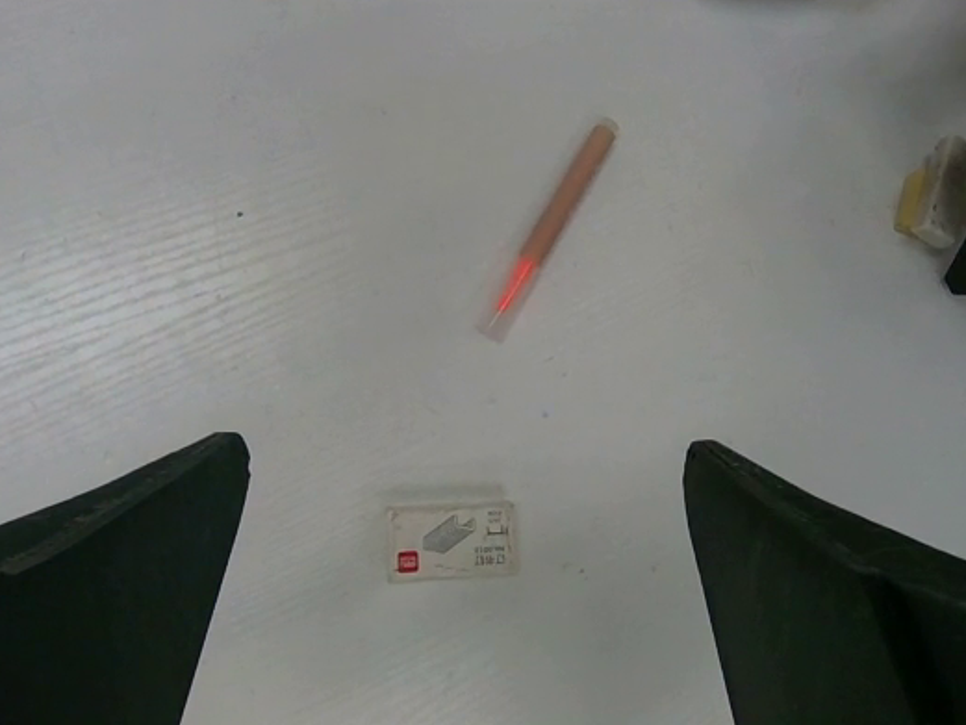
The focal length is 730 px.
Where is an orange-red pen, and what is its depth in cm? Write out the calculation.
Location: (551, 228)
Edges: (488, 334), (610, 121)
Size in pixels = sqrt((610 - 488)**2 + (334 - 121)**2) = 245 px
True size ~ 11.6 cm
Depth = focal length * true size / size in pixels = 730 * 11.6 / 245 = 34.6 cm
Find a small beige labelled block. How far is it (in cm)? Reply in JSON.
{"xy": [453, 542], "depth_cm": 30.3}
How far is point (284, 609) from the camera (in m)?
0.30
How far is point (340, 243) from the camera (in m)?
0.32
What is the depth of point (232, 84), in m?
0.31
